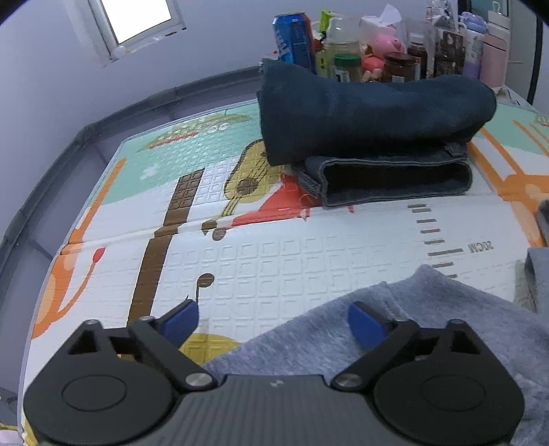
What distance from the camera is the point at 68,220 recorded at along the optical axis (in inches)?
39.92

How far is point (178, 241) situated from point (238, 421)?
8.13 inches

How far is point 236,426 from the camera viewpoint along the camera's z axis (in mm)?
43

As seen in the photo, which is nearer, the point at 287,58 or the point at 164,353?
the point at 164,353

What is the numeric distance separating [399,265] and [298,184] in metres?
0.133

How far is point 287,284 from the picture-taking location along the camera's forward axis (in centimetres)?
18.0

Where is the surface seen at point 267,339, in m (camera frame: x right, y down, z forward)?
(-0.005, 0.052, 0.131)

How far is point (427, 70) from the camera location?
0.388 meters

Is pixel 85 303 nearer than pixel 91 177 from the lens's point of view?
Yes

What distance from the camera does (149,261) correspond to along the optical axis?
0.222 metres

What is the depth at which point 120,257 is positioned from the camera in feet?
0.775

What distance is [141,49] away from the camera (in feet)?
2.770

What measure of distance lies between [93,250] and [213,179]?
178mm

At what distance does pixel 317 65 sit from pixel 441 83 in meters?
0.251

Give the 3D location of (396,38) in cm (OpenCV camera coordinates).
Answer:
(25.5, -43.5, 37.2)

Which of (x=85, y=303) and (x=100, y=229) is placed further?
(x=100, y=229)

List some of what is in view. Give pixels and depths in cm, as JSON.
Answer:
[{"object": "grey padded rail", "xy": [72, 147], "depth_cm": 99.5}, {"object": "blue can", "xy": [294, 41], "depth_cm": 33.3}]

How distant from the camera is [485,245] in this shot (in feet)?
0.529
